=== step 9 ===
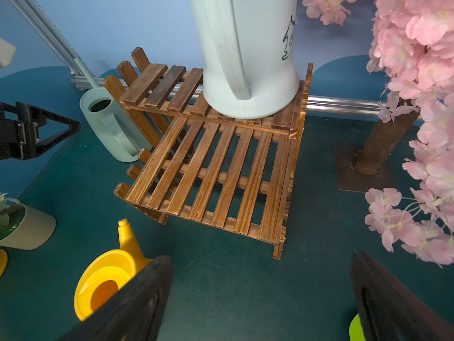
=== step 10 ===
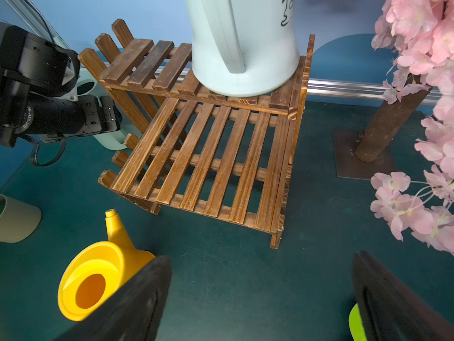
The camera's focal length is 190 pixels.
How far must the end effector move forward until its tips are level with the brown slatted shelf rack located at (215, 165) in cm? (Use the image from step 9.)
27.6
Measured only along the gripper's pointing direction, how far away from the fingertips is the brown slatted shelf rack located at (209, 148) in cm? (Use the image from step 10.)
27.0
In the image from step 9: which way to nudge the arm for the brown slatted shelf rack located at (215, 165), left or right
left
